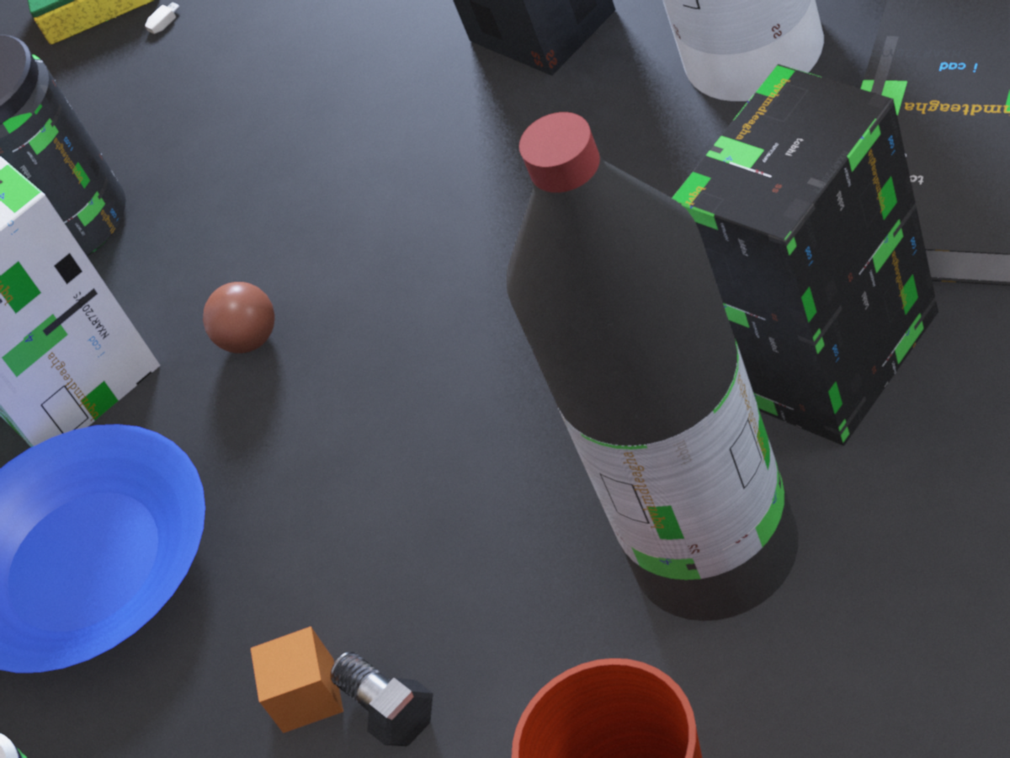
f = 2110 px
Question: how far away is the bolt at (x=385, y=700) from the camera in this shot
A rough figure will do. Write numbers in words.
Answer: One hundred six centimetres

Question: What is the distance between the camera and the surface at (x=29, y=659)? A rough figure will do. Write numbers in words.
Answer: One hundred sixteen centimetres

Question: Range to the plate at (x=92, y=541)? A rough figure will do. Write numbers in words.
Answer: One hundred twenty-two centimetres

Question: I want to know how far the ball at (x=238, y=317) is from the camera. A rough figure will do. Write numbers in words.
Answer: One hundred twenty-five centimetres

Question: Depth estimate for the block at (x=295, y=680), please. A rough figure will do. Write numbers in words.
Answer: One hundred eight centimetres

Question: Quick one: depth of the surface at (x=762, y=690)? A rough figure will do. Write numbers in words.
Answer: One hundred four centimetres

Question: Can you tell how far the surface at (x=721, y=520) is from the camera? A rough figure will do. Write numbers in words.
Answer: One hundred one centimetres

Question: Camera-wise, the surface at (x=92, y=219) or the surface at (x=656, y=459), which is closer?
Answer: The surface at (x=656, y=459)

